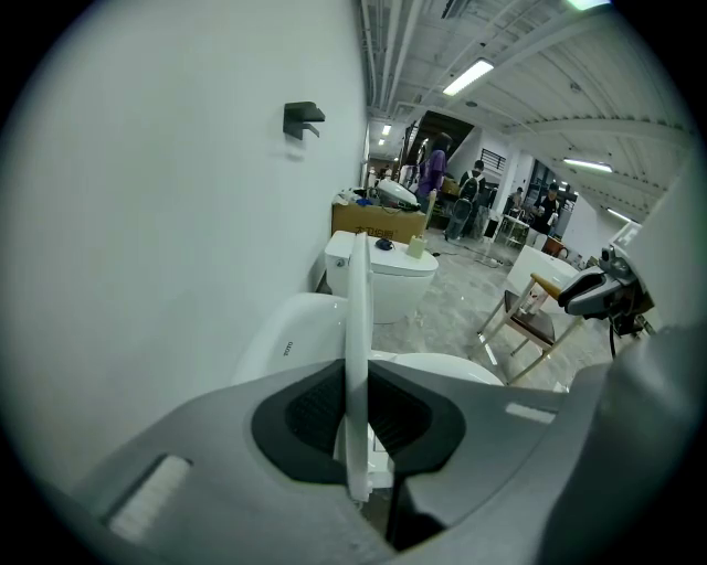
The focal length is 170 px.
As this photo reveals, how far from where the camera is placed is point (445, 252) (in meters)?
2.47

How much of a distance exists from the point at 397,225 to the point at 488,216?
126.76 inches

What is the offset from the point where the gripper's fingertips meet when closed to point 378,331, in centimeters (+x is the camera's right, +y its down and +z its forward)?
(16.2, 31.2, 98.8)

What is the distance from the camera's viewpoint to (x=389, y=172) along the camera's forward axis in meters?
4.89

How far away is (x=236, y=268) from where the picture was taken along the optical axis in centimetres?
37.1

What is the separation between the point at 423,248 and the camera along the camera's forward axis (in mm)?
965

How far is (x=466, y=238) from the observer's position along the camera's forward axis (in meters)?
3.41

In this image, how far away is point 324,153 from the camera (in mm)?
894

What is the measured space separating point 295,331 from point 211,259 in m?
0.23

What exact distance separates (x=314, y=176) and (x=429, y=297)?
135.1cm

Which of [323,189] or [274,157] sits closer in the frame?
[274,157]

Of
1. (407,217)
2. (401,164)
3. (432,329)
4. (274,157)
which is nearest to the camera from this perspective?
(274,157)

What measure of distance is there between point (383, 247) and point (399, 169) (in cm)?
492.6

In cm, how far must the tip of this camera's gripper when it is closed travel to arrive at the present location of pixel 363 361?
1.2

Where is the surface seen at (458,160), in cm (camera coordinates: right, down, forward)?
(282.6, -315.5, 346.8)

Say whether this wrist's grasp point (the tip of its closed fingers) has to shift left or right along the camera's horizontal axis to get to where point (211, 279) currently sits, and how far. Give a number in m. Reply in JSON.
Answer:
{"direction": "left", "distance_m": 0.306}

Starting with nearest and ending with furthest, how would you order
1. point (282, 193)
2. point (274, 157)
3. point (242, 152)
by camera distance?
point (242, 152) → point (274, 157) → point (282, 193)

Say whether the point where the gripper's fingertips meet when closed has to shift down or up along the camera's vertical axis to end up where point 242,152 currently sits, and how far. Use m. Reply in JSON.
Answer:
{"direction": "up", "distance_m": 0.349}

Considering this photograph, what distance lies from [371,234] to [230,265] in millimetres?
1284

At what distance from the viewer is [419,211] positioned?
1.44 m

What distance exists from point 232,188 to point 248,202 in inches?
2.64

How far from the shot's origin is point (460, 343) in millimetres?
1046

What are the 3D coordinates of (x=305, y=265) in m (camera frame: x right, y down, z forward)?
(-0.272, -0.072, 0.924)

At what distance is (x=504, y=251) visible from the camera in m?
3.24

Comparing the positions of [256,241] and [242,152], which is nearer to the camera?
[242,152]

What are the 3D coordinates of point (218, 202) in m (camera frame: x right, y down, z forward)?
(-0.279, -0.157, 0.271)
